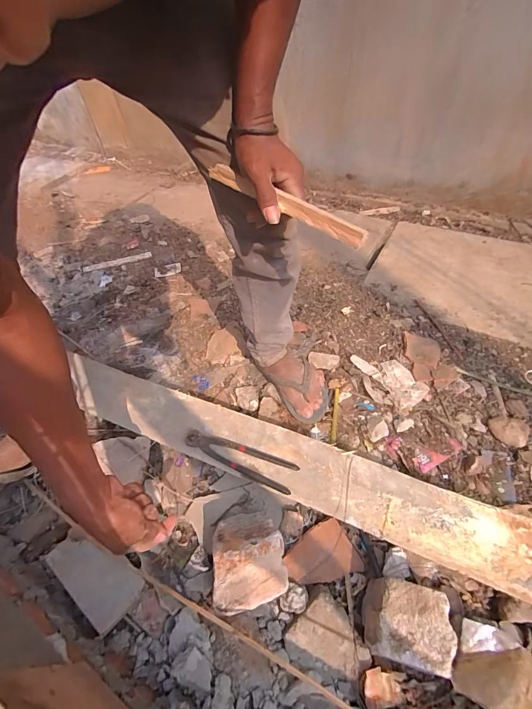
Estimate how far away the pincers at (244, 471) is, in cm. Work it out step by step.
Opposite edges: (191, 431), (298, 470)
True span ≈ 22.1 cm
Span in pixels = √((298 − 191)² + (470 − 431)²) = 114 px
Focal length ≈ 350 px
Depth = focal length × true span ÷ span in pixels = 350 × 22.1 ÷ 114 = 67.9 cm
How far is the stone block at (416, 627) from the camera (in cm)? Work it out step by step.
Opposite edges: (362, 610), (458, 640)
True span ≈ 15.2 cm
Span in pixels = √((458 − 362)² + (640 − 610)²) = 101 px
Depth = focal length × true span ÷ span in pixels = 350 × 15.2 ÷ 101 = 52.7 cm
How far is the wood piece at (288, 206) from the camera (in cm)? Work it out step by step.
Opposite edges: (212, 168), (365, 242)
True span ≈ 20.4 cm
Span in pixels = √((365 − 212)² + (242 − 168)²) = 170 px
Depth = focal length × true span ÷ span in pixels = 350 × 20.4 ÷ 170 = 42.0 cm
